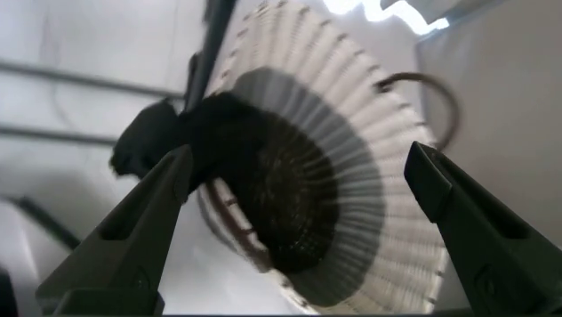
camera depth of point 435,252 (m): 0.43
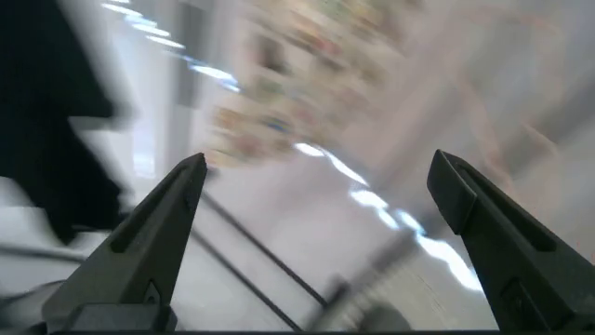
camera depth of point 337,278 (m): 1.16
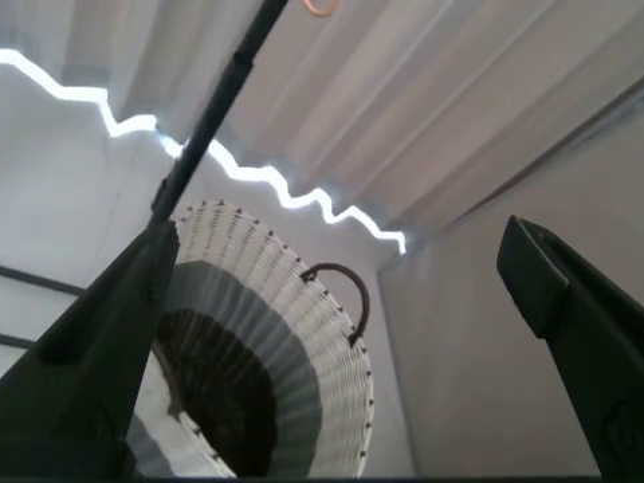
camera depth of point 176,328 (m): 0.89
